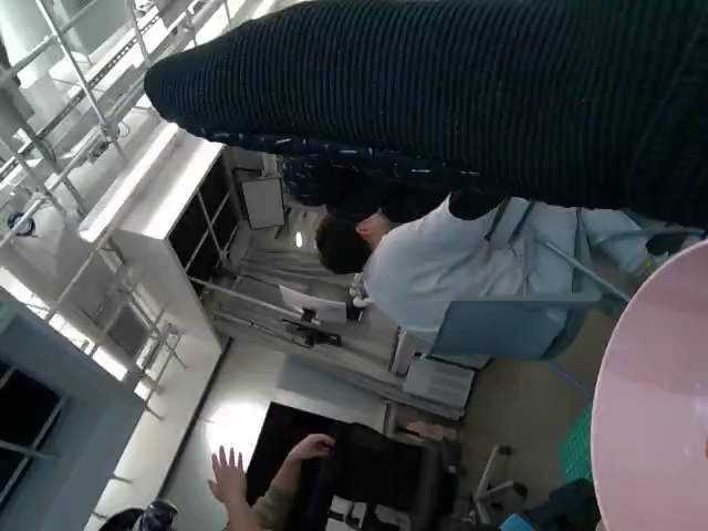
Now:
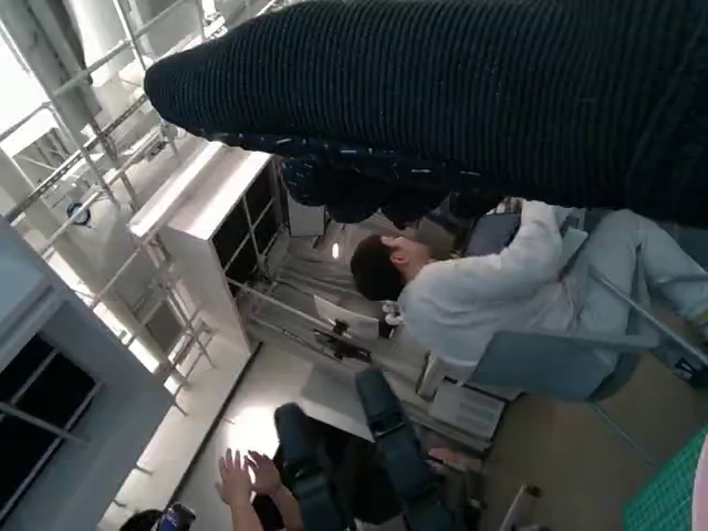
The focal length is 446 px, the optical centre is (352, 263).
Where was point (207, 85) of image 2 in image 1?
on the gripper
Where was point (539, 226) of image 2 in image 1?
hidden
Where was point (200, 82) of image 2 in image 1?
on the gripper
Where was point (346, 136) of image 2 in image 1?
on the gripper
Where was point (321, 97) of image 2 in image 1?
on the gripper
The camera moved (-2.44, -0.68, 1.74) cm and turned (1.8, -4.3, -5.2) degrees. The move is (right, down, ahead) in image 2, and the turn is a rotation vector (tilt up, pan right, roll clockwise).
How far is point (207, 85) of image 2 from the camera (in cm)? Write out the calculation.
Match in image 1: it moves with the camera, so can't triangulate
Estimated depth ≈ 8.9 cm
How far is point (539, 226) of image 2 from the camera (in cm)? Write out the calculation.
Match in image 1: hidden, so can't triangulate
Estimated depth ≈ 99.3 cm
